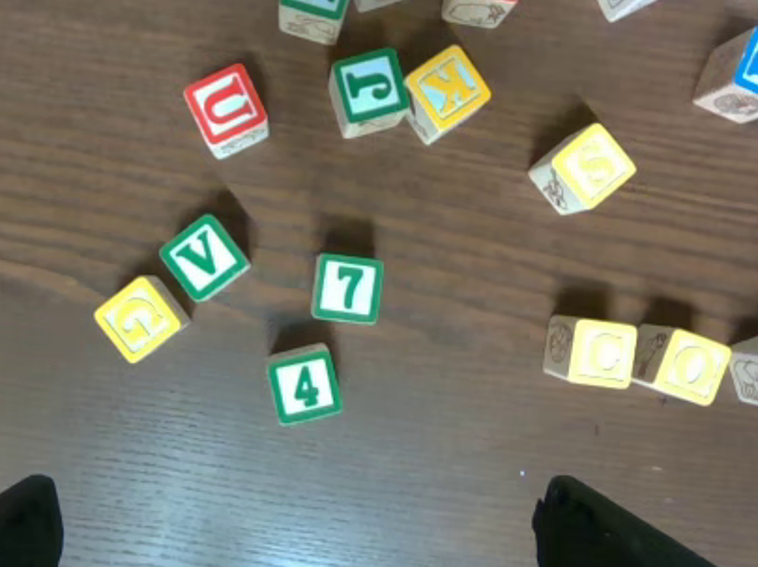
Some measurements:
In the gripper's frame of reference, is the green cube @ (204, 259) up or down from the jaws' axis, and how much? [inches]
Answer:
down by 1.4
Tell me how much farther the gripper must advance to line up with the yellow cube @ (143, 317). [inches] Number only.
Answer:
6.9
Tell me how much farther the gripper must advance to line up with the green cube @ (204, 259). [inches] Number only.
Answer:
7.4
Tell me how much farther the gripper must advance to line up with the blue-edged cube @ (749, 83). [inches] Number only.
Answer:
8.9
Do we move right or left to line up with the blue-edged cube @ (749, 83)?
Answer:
right
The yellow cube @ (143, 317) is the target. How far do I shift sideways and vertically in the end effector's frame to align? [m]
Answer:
left by 0.069; down by 0.060
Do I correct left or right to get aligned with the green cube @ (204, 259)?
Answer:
left
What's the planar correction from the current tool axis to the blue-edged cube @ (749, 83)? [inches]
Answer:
right by 8.4; up by 1.5
